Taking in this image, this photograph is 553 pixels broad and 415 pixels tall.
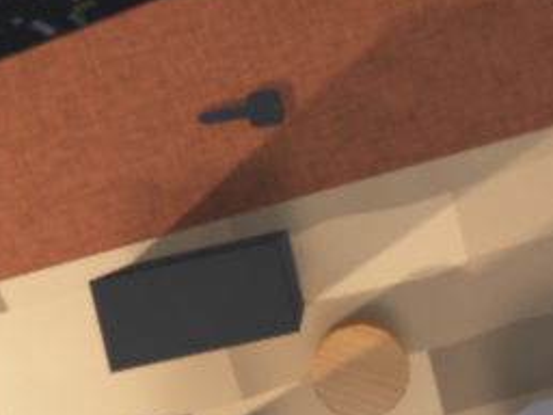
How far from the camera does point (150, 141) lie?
0.439 m

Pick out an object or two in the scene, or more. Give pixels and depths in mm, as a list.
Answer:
- cylinder (359, 368): 412 mm
- key (251, 111): 431 mm
- box (199, 301): 363 mm

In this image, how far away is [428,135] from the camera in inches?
16.82

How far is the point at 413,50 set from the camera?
0.426m

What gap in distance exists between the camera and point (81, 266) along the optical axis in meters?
0.444
